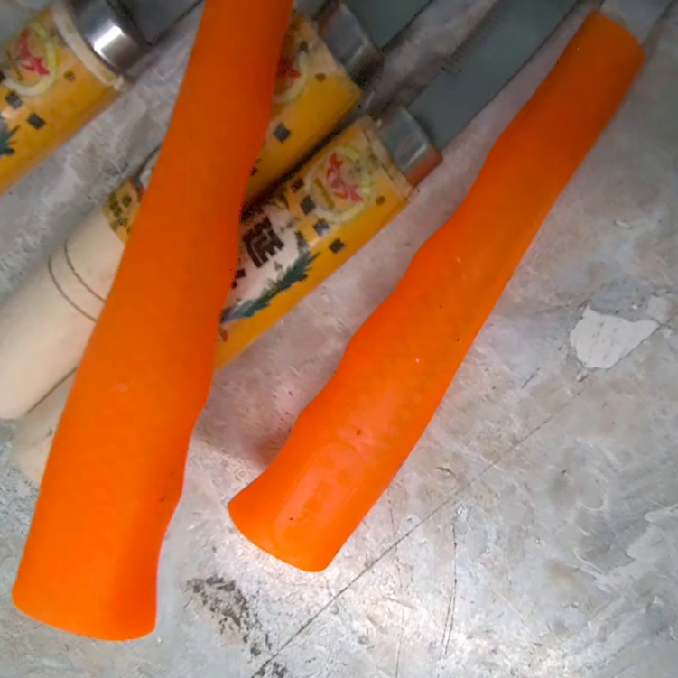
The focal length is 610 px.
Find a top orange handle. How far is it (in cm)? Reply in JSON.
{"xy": [320, 487], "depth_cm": 15.5}
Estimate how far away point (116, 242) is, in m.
0.141
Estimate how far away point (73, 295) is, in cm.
14.7
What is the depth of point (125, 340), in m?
0.126
